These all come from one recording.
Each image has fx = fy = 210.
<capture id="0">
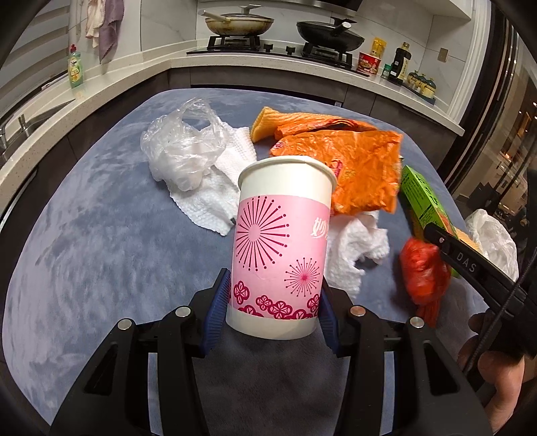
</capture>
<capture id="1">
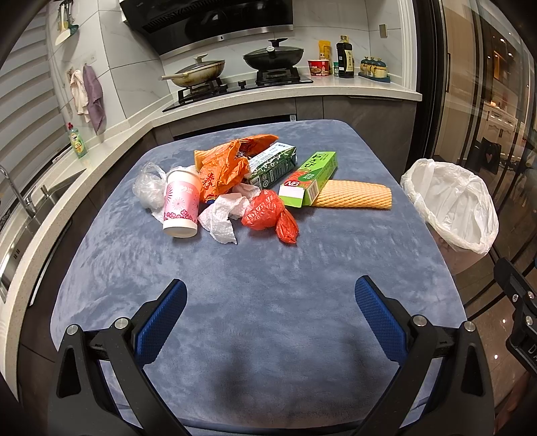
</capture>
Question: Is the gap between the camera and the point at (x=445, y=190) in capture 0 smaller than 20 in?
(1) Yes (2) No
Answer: 1

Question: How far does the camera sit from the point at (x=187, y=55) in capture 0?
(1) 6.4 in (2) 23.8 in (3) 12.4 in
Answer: 2

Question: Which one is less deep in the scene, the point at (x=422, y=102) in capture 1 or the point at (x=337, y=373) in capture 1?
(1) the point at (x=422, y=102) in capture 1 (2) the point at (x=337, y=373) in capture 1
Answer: 2

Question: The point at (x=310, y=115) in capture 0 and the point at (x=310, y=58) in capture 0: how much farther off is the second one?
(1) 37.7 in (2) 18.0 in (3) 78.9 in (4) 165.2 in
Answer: 2

